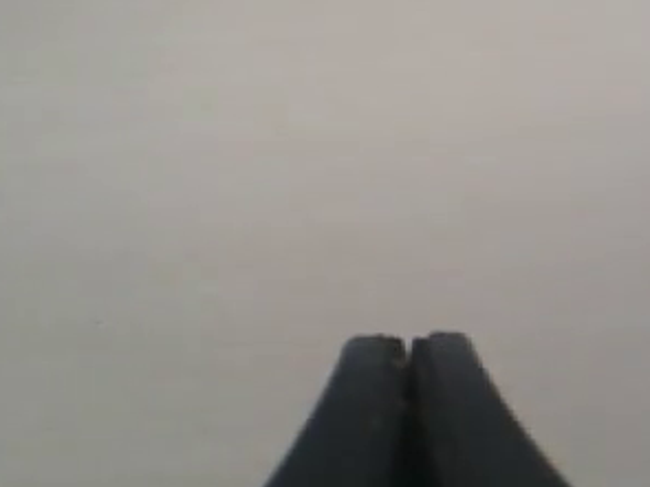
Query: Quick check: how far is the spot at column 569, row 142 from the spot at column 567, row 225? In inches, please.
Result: 2.2 inches
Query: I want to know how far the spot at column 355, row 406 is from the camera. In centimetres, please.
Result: 10.1 centimetres
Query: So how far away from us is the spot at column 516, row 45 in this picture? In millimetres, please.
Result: 518 millimetres
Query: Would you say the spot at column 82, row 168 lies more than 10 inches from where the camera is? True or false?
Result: true
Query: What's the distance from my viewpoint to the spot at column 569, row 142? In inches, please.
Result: 17.7 inches
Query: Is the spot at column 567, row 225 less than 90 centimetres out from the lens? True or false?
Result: true
